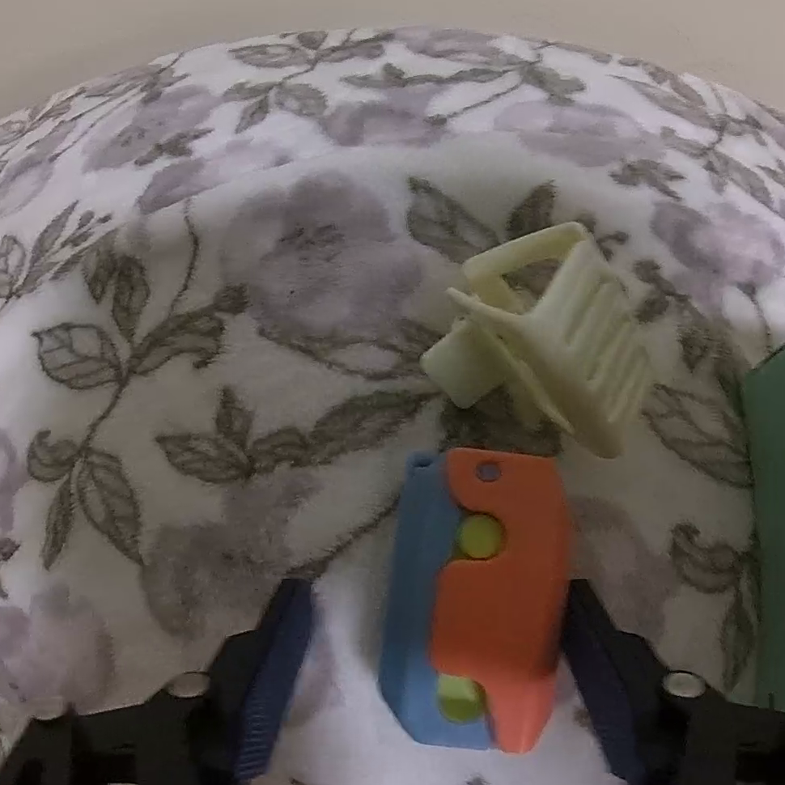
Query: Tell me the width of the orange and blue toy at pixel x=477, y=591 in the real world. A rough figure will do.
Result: 0.04 meters.
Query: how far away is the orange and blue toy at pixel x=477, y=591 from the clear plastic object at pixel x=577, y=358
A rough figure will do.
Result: 0.05 meters.
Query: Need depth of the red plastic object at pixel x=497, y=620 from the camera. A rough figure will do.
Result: 0.10 meters.
